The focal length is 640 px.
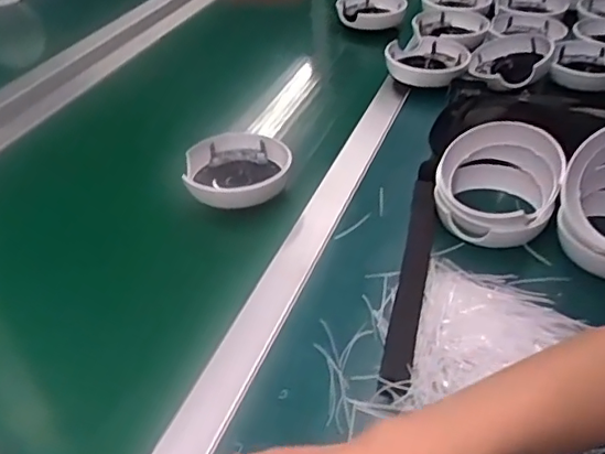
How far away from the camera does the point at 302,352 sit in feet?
1.710

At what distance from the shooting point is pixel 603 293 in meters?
0.562

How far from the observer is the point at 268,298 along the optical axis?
62.0 cm

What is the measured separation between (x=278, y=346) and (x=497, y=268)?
0.724 ft

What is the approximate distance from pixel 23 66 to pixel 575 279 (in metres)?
1.175

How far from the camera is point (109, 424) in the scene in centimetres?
105.6

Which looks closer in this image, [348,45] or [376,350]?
[376,350]

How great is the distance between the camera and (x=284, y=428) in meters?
0.470

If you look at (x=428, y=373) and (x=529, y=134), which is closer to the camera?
(x=428, y=373)

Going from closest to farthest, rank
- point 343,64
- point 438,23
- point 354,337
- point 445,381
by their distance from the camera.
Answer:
1. point 445,381
2. point 354,337
3. point 438,23
4. point 343,64

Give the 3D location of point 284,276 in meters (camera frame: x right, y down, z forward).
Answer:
(-0.017, 0.049, 0.633)

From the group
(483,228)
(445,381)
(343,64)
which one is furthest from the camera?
(343,64)

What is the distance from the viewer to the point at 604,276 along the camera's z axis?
0.570m

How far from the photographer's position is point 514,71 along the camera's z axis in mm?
861

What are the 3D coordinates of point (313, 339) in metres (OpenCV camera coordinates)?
(0.009, 0.094, 0.529)

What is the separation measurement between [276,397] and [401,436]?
17.5cm

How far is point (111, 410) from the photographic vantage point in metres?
1.067

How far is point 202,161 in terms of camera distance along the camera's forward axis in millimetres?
719

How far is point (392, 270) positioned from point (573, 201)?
179 millimetres

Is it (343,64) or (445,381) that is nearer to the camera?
(445,381)

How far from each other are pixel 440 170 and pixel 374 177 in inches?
2.97

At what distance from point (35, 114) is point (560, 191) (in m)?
0.831

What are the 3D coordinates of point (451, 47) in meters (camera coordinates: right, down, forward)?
(0.213, -0.256, 0.900)
